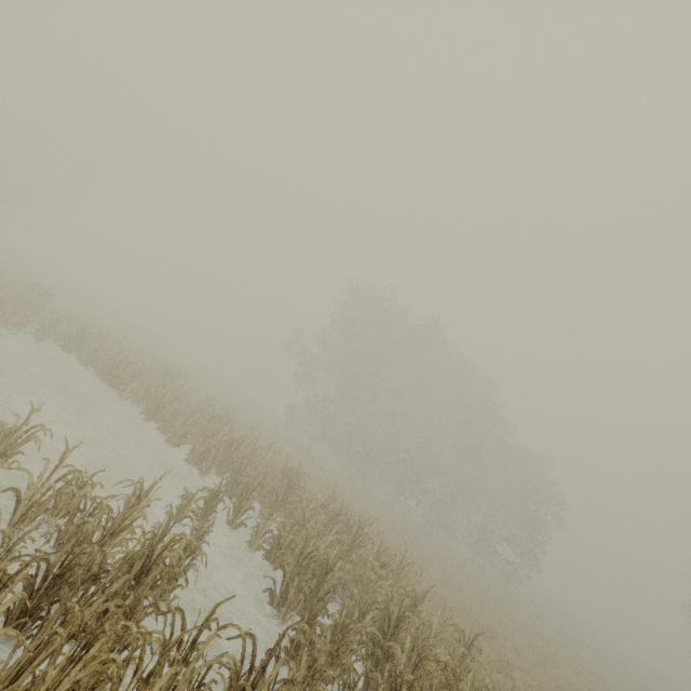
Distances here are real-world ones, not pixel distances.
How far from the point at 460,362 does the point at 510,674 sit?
24845 millimetres

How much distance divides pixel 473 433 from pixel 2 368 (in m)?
29.0

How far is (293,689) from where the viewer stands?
401 centimetres

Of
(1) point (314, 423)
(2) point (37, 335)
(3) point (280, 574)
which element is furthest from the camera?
(1) point (314, 423)

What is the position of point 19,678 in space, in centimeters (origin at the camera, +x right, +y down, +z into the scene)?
(-321, 329, 341)

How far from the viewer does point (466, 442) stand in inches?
1132

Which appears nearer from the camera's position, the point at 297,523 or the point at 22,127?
the point at 297,523

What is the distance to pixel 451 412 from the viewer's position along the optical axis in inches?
1240

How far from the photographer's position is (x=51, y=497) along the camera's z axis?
533cm

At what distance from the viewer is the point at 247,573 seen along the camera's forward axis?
869cm

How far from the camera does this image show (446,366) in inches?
1277

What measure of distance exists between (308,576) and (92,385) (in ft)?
44.6

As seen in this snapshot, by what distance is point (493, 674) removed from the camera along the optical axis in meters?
10.0

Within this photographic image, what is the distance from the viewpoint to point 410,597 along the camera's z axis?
8.38 m

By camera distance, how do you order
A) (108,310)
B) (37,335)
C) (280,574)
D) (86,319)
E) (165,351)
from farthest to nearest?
(108,310) > (165,351) > (86,319) > (37,335) > (280,574)

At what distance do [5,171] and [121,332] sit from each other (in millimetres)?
18424

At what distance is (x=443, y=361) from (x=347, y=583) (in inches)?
997

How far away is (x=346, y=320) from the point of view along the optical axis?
29594 millimetres

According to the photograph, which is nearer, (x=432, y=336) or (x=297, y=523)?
(x=297, y=523)

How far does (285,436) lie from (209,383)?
9632 mm

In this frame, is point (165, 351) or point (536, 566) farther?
point (165, 351)
